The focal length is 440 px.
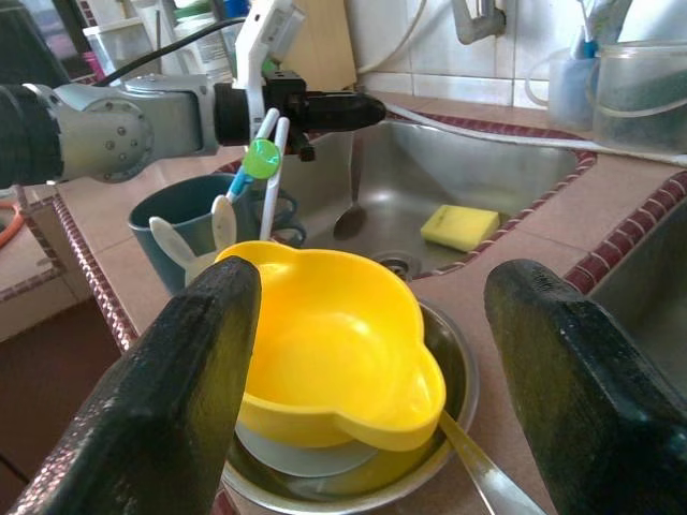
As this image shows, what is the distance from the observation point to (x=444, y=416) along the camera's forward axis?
0.624 ft

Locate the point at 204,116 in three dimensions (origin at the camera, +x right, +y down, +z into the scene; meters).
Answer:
(-0.099, -0.096, 0.305)

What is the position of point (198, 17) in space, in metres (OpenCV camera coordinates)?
(-0.303, -0.488, 0.892)

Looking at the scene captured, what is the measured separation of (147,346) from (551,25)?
614 millimetres

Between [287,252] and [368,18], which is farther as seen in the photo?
[368,18]

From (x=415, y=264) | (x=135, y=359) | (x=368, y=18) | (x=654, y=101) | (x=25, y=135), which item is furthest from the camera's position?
(x=368, y=18)

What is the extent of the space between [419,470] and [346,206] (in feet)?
1.972

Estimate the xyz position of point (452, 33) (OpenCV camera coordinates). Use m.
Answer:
(0.162, -0.324, 0.636)

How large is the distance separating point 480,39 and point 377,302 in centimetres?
46.0

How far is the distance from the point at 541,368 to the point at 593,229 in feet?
1.025

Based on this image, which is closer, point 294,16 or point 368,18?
point 294,16

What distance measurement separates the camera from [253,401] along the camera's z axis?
0.573ft

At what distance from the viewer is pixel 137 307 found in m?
0.372

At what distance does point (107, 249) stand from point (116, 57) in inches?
23.82

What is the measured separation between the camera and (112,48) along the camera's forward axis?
34.36 inches

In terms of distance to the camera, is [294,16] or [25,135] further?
[294,16]

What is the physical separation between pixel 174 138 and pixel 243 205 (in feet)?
0.234

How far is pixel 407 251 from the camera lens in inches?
25.55

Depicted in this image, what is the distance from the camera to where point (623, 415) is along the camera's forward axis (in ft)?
0.181

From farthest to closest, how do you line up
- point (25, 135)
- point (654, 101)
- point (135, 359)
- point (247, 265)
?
1. point (654, 101)
2. point (25, 135)
3. point (247, 265)
4. point (135, 359)

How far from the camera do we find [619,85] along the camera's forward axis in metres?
0.395

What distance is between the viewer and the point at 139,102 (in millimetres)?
277

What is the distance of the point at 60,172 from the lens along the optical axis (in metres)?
0.257
